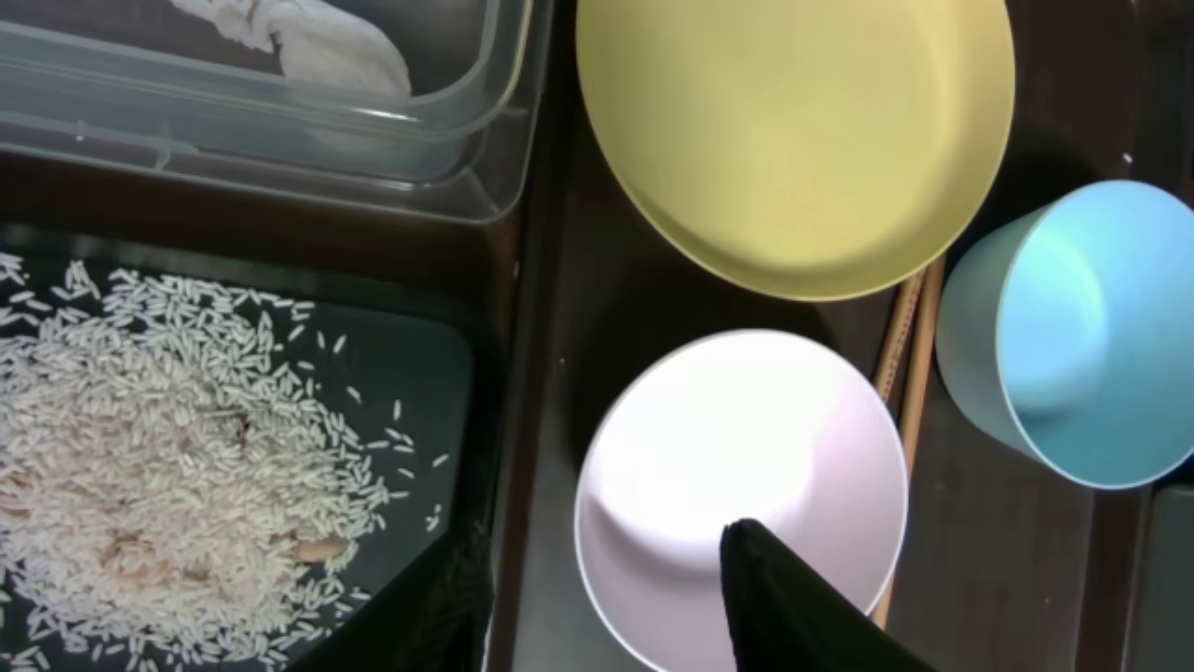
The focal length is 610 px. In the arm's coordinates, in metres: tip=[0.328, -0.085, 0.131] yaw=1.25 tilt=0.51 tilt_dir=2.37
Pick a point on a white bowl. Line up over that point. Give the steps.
White bowl: pixel (749, 432)
Spot straight below the gripper: (512, 426)
Gap right in the picture ~ 0.095 m
Gap up in the picture ~ -0.004 m
Picture right, in the arm's axes = (cos(yaw), sin(yaw)) = (cos(1.25), sin(1.25)) = (0.315, 0.949)
Picture up, in the arm's axes = (-sin(yaw), cos(yaw)) = (-0.949, 0.315)
Move = gap right * picture right + gap up * picture up = 0.095 * (0.315, 0.949) + (-0.004) * (-0.949, 0.315) = (0.034, 0.089) m
Goal = tip + move = (0.328, -0.085) + (0.034, 0.089) = (0.362, 0.004) m
Distance to move = sqrt(0.034**2 + 0.089**2) = 0.095 m
Lined up already (within 0.02 m)? 0.095 >= 0.02, so no
